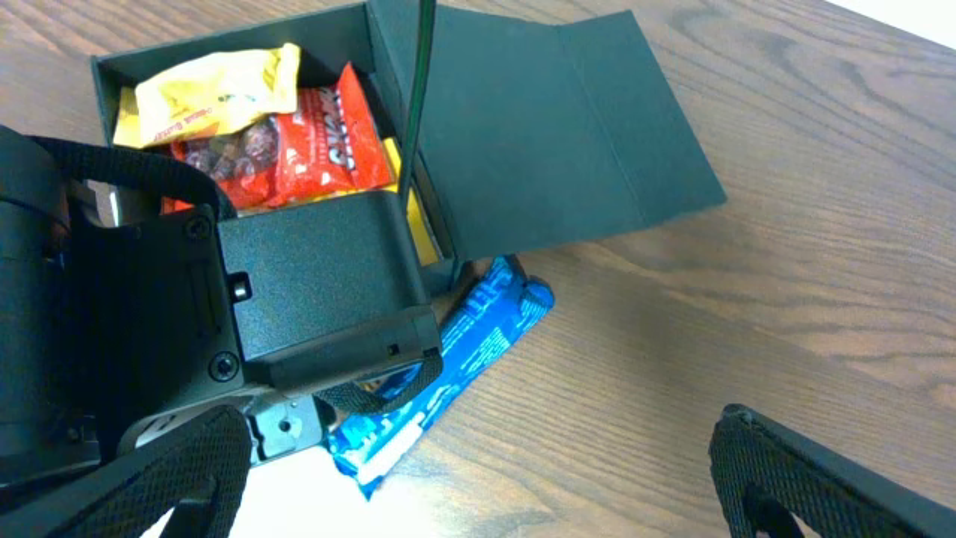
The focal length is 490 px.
(1) If the robot finishes with the blue packet at (510, 301) and moves on to the small yellow packet at (206, 97), is its sideways motion in the image to the left or right?
1: right
2: left
Solution: 2: left
(2) Suppose the blue packet at (510, 301) leans over sideways onto the small yellow packet at (206, 97). Which side of the blue packet at (510, 301) should be propped, left or right, camera's view?
1: right
2: left
Solution: 2: left
